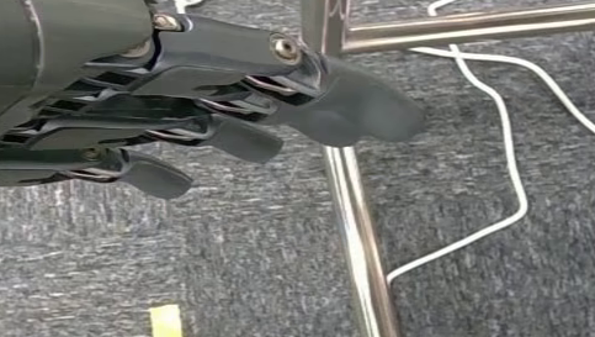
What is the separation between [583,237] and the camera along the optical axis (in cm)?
6.6

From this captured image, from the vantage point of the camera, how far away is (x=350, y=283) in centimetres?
6.2

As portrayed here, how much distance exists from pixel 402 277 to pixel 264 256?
16mm

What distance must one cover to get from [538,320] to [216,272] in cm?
3.7

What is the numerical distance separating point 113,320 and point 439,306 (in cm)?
3.7

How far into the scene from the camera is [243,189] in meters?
0.064

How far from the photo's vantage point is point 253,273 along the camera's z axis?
61mm

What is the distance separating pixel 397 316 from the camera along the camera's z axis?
2.40 inches

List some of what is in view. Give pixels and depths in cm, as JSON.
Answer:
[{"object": "metal bench leg", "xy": [359, 225], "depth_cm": 6.2}]

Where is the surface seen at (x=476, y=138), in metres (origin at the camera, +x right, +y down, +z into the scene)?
(0.022, -0.004, 0.069)

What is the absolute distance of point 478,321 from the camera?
2.43 inches

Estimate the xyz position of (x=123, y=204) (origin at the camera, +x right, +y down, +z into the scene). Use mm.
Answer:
(-21, 4, 62)

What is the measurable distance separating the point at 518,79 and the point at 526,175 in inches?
0.51

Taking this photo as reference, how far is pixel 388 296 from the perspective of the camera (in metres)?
0.060

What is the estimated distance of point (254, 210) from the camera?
64mm
